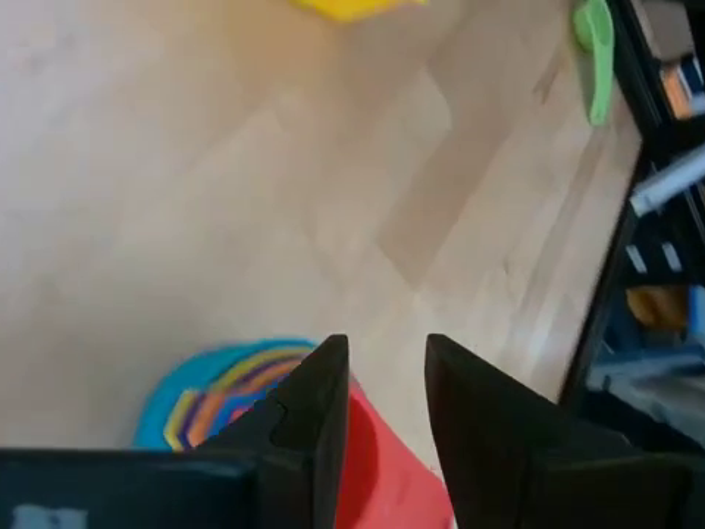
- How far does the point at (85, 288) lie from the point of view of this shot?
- 18.5 cm.
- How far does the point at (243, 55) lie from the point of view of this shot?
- 24.4 cm.
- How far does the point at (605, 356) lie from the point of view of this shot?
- 127.2 cm.
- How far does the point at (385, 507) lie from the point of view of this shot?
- 17.7 cm.
